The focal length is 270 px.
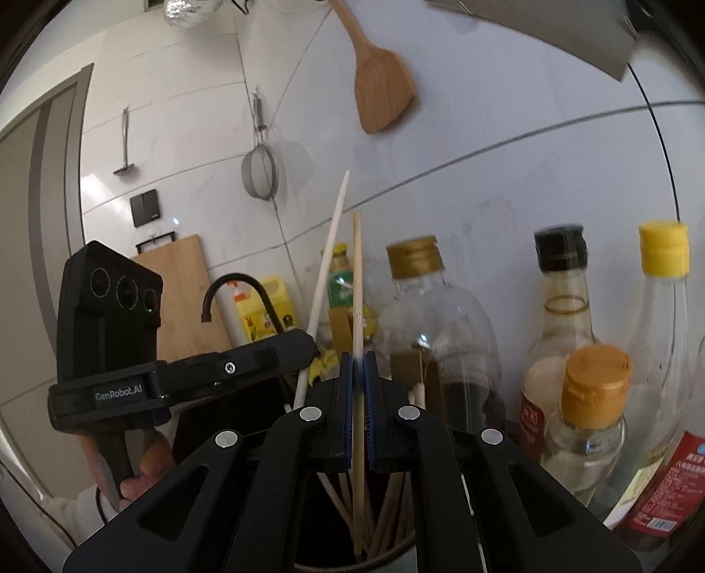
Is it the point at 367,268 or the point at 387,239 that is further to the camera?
the point at 367,268

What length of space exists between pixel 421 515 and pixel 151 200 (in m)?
0.83

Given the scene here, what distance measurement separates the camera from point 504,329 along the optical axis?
0.22 meters

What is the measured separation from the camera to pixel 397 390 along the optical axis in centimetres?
9.3

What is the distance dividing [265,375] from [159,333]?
0.67 metres

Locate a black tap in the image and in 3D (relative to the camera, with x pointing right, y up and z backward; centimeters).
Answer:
(266, 299), at (-19.0, -1.5, -58.5)

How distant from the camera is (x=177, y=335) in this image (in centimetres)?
60.7

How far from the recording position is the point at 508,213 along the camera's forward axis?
180mm

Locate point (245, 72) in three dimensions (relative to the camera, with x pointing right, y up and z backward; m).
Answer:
(-0.352, 0.728, -0.622)

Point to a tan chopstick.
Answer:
(358, 287)

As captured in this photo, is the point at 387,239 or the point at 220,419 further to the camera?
the point at 220,419

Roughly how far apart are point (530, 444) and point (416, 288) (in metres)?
0.14

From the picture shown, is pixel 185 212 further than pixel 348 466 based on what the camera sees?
Yes

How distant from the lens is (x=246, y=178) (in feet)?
2.00

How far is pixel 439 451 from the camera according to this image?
62 mm

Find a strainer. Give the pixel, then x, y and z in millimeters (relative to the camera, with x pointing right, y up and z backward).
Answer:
(260, 170), at (-219, 295, -580)

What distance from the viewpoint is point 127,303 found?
0.433 ft

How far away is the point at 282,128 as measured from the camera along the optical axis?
1.636 feet

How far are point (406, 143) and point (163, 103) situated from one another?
0.84 meters

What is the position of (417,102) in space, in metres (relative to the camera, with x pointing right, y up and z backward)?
(0.063, 0.181, -0.206)
